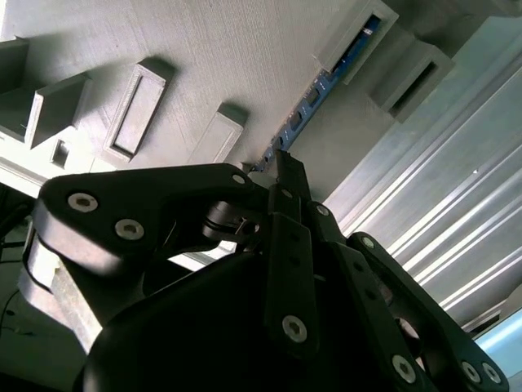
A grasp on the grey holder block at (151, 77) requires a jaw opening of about 18mm.
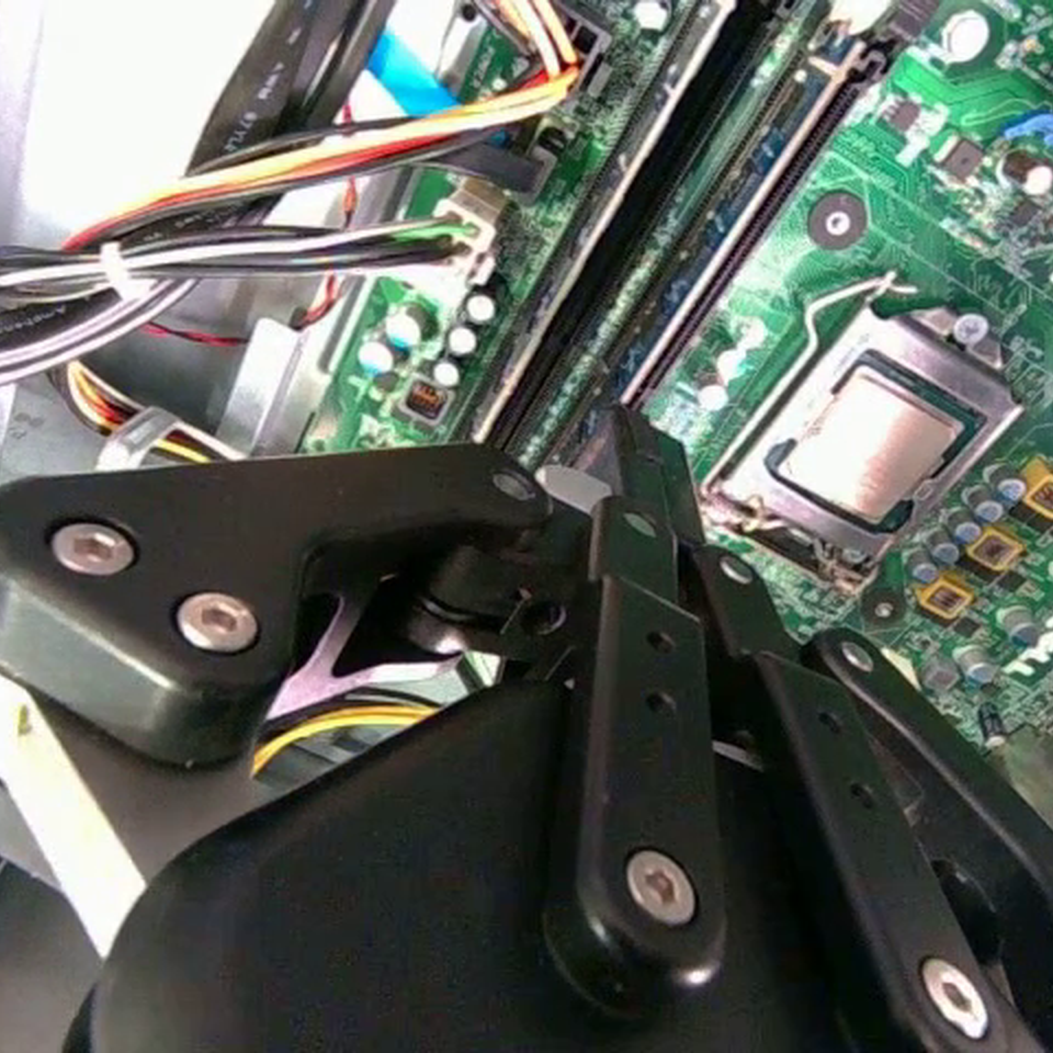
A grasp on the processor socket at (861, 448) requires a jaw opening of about 66mm.
